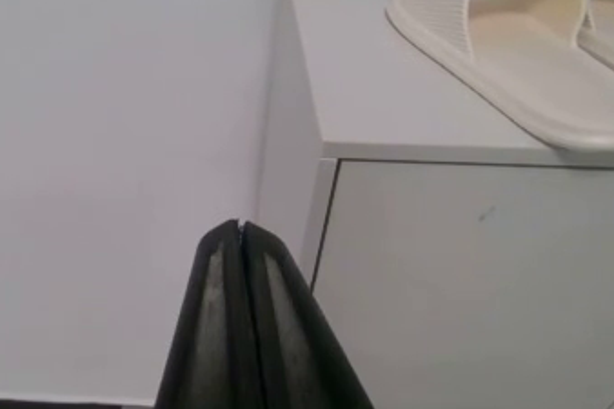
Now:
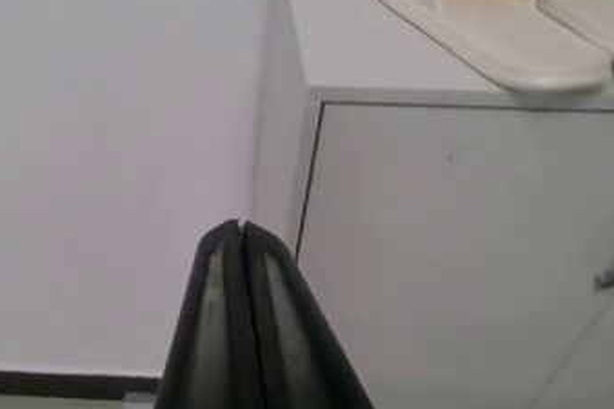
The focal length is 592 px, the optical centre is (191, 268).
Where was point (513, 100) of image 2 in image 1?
[556, 158]
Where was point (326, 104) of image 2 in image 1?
[342, 161]
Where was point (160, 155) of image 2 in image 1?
[156, 183]
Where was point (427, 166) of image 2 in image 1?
[455, 228]
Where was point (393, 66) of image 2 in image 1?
[418, 117]
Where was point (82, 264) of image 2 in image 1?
[74, 293]
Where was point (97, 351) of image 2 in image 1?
[91, 380]
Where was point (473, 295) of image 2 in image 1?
[499, 358]
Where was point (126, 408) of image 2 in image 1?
out of view
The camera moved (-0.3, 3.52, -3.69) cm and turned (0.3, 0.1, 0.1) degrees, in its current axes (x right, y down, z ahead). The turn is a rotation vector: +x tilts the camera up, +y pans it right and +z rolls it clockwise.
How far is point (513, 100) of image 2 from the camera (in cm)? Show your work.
Match in image 1: (556, 158)
Lens distortion: too large to triangulate
Depth ≈ 27.6 cm
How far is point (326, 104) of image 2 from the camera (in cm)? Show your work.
Match in image 1: (342, 161)
Lens distortion: small
Without the rotation = (342, 161) rotated by (-0.3, -0.1, -0.1) degrees = (341, 164)
Shift in y = 164 − 104 = 60 px
Pixels from centre = 164 − 268 = -104 px
Depth = (focal length × move down − pixels from centre × move ahead) / shift = (592 × 3.52 − (-104) × (-3.69)) / 60 = (2083.84 − 383.76) / 60 = 1700.08 / 60 = 28.3 cm
